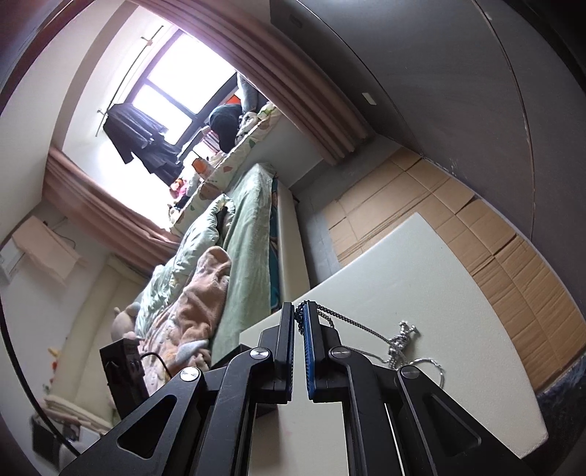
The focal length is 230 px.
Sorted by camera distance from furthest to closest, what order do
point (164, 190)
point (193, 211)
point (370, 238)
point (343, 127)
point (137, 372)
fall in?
point (164, 190) → point (193, 211) → point (343, 127) → point (370, 238) → point (137, 372)

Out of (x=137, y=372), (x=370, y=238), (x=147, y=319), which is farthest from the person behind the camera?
(x=147, y=319)

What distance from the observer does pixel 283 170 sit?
172.9 cm

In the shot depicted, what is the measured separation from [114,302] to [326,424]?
2544 mm

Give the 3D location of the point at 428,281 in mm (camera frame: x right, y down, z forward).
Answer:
(164, 37, 245)

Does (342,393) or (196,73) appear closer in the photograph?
(342,393)

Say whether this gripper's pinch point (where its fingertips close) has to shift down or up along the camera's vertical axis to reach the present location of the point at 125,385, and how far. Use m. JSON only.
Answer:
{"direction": "down", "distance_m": 0.080}

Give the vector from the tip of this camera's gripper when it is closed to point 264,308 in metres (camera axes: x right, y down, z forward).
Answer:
(-0.090, 0.123, 0.499)

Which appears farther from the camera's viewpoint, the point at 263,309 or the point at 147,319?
the point at 147,319

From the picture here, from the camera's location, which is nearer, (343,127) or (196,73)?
(343,127)

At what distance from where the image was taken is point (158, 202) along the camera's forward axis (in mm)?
2170

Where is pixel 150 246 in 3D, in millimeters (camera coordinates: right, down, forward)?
(-1465, -57, 1935)

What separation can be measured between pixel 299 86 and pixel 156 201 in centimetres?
193.0

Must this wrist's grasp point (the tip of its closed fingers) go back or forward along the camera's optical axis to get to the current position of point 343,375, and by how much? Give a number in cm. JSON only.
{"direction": "back", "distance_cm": 5.9}

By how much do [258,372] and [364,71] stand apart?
1.154m

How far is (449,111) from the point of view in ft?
1.551

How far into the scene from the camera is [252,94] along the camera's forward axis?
4.875 ft

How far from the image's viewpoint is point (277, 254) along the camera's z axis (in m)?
0.960

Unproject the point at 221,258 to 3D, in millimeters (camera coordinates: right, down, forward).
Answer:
(-269, 23, 786)

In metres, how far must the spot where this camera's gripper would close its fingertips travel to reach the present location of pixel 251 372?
0.063

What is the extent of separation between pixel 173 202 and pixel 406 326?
268.3 centimetres

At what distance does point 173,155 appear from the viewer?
2019mm

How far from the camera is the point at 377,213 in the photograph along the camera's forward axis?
3.474 feet

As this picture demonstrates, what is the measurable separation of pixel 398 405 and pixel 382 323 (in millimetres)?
225

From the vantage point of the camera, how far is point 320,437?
218 mm

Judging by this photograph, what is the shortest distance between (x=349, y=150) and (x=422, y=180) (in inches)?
28.61

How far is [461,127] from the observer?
1.558 feet
